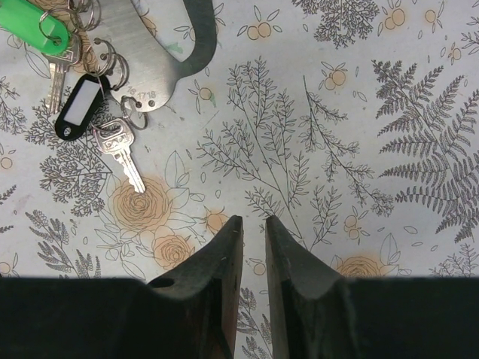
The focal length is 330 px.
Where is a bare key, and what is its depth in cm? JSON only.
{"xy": [113, 144], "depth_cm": 22.0}
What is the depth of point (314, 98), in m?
0.23
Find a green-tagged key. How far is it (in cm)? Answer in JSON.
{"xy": [18, 14], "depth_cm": 19.8}
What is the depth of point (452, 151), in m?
0.25
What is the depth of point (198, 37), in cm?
21.6
